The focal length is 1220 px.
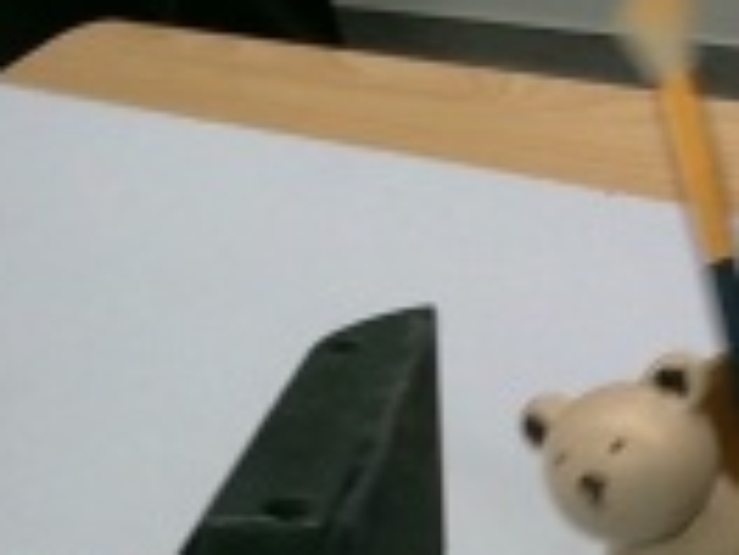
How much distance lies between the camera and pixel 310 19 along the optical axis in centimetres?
159.5

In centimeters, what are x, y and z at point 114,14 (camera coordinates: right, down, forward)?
(-28.5, -30.5, 151.5)

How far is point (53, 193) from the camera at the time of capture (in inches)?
20.45

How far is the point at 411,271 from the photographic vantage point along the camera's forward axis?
0.405m

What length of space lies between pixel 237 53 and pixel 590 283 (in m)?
0.311

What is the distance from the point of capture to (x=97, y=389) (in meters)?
0.403

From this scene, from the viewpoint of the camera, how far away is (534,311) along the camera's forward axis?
37.1 cm

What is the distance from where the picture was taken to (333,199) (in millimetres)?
456

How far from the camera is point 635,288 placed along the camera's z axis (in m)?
0.364

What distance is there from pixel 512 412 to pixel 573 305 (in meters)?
0.047

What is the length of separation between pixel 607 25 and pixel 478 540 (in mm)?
1461

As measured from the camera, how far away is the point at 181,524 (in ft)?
1.124

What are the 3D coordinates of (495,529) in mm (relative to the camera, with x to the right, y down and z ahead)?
(32, 63, 304)

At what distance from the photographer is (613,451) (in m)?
0.177

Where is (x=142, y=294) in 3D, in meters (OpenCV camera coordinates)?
(-0.075, 0.006, 0.442)
